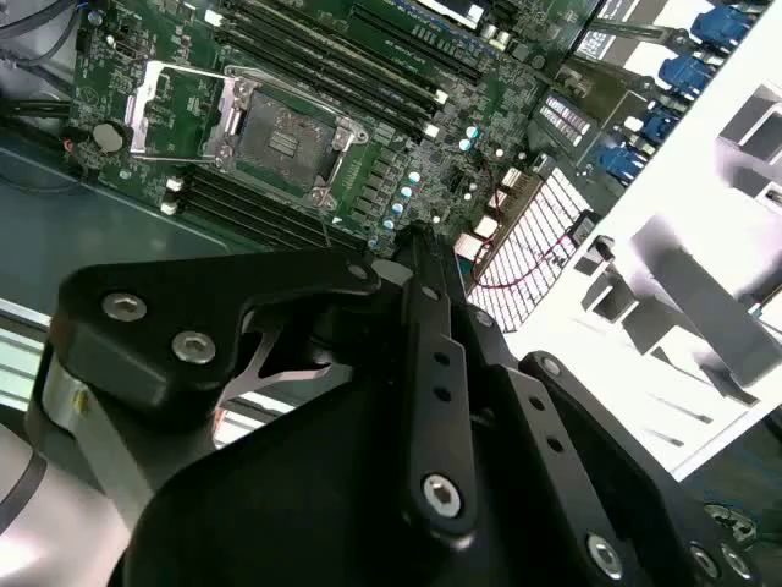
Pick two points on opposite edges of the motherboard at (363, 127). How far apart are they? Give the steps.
Actual size ≈ 32.1 cm
Edge pixels: (69, 127), (527, 127)
Size in pixels = 527 - 69 = 458 px
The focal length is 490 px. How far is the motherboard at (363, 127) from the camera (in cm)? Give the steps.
Distance = focal length * actual size / size in pixels = 490 * 32.1 / 458 = 34.3 cm
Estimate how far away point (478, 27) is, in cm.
29.5
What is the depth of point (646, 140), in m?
0.210
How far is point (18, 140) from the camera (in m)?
0.356
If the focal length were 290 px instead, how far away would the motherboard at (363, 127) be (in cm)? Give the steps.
Distance = focal length * actual size / size in pixels = 290 * 32.1 / 458 = 20.3 cm
